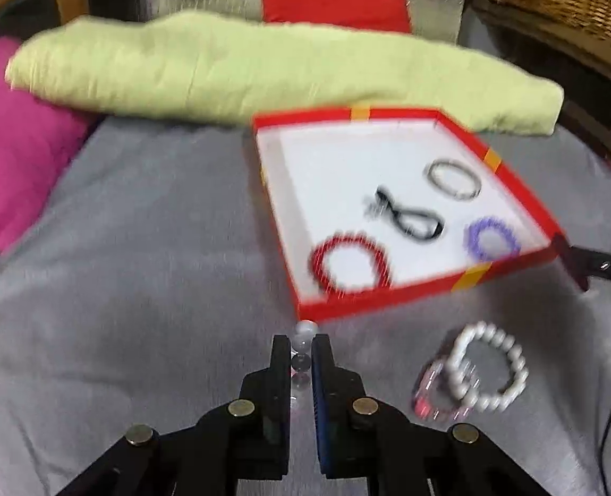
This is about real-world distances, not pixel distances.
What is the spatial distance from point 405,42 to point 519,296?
454 millimetres

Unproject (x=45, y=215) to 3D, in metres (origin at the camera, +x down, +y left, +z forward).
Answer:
(-0.040, 0.290, 0.279)

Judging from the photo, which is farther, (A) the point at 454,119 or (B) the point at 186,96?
(A) the point at 454,119

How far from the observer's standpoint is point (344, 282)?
24.0 centimetres

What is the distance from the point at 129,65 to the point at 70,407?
1.193ft

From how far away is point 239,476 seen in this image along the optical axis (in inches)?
2.37

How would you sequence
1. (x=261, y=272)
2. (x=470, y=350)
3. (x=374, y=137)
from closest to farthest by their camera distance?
(x=470, y=350) < (x=261, y=272) < (x=374, y=137)

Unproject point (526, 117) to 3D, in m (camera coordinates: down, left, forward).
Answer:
(-0.224, -0.376, 0.427)

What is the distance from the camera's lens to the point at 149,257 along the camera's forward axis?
253 mm

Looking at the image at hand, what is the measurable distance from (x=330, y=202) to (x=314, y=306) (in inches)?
4.96

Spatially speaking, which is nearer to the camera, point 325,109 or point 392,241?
point 392,241

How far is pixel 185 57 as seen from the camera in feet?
1.090

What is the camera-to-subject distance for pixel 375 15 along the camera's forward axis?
2.310ft

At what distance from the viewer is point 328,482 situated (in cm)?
14.7

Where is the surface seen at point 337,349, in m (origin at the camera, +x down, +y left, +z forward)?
(0.066, -0.021, 0.204)

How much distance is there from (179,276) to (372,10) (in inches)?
33.81

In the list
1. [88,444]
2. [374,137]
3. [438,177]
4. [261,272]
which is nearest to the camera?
[88,444]

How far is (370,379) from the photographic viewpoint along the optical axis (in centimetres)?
19.0

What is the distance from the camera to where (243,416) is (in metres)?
0.068

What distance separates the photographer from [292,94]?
375 mm

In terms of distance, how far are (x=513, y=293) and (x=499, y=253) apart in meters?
0.043

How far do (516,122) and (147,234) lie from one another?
56.1cm

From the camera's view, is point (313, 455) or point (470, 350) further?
point (470, 350)
